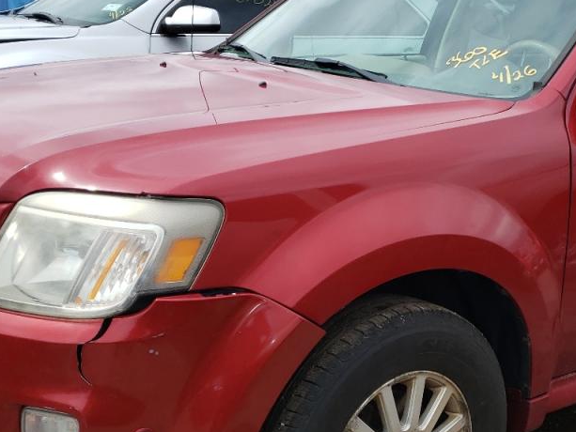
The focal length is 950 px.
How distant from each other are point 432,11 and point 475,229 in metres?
1.04

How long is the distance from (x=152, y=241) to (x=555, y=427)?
2336mm

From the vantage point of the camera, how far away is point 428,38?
3.05 m

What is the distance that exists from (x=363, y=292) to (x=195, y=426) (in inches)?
19.3

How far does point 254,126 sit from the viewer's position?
228 cm

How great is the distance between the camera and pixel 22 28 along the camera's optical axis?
21.8 ft

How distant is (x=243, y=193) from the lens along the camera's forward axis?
2.03 metres

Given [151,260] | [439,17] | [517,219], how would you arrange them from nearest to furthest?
[151,260]
[517,219]
[439,17]

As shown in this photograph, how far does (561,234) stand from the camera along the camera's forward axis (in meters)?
2.60

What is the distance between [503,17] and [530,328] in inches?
40.1

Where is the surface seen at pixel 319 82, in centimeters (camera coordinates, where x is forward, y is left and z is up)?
(289, -10, 40)

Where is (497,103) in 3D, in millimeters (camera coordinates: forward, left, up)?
(2631, -588, 316)

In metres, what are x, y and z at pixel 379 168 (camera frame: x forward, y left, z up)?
(2.25, -0.22, 0.11)

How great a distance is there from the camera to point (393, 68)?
299cm

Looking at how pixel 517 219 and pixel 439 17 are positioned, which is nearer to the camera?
pixel 517 219

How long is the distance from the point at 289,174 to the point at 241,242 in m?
0.20

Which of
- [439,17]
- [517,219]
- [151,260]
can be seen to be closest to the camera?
[151,260]

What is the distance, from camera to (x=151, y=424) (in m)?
1.98

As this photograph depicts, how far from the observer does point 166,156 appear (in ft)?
6.80

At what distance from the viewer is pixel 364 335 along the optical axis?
219 cm

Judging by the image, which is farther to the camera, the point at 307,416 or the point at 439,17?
the point at 439,17

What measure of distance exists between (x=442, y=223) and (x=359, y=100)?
1.55ft
